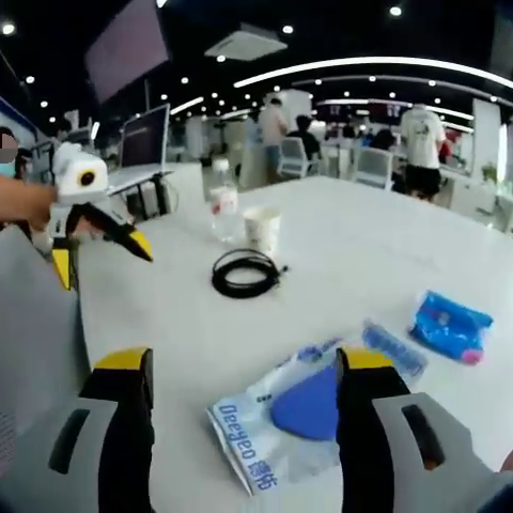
Can I get the width of the paper cup (cm)? 5.9 cm
Can u tell how long the paper cup is
Report lengths in cm. 8.8 cm
I want to know how far the paper cup is from the camera. Report lengths in cm. 39.9 cm
